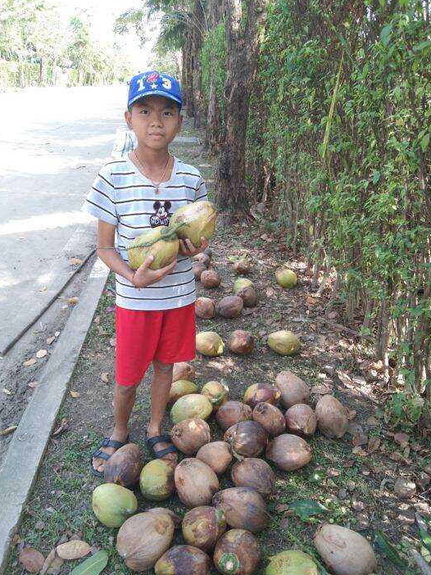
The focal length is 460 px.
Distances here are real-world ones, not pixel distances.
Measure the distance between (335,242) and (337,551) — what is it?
2339mm

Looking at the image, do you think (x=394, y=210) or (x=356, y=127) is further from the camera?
(x=356, y=127)

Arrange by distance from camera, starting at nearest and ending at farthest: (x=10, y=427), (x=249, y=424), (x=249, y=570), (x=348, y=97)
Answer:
1. (x=249, y=570)
2. (x=249, y=424)
3. (x=10, y=427)
4. (x=348, y=97)

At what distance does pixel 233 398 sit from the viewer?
321cm

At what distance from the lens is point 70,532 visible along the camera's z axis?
87.3 inches

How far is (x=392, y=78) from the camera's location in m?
2.70

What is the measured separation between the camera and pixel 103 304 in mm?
4536

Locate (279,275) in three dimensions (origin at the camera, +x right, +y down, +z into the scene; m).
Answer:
(0.68, -0.13, 4.86)

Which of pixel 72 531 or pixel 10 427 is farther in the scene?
pixel 10 427

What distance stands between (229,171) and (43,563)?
217 inches

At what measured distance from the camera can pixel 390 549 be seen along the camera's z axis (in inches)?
81.9

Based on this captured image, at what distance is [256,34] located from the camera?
600cm

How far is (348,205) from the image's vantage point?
3.48 m

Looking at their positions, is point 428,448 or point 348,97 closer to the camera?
point 428,448

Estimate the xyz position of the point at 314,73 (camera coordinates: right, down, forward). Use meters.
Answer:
(0.89, -1.94, 4.13)

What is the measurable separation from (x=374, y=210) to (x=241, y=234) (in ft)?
11.3

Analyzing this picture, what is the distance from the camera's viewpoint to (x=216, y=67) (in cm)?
994

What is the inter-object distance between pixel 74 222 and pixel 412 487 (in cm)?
590

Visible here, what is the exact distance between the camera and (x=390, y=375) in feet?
10.9

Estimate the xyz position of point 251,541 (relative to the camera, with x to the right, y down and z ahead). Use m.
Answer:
(0.15, 1.09, 1.95)

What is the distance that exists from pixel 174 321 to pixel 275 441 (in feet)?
2.92

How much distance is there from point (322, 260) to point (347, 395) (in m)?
1.81

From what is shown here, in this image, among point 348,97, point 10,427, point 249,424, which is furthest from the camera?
point 348,97
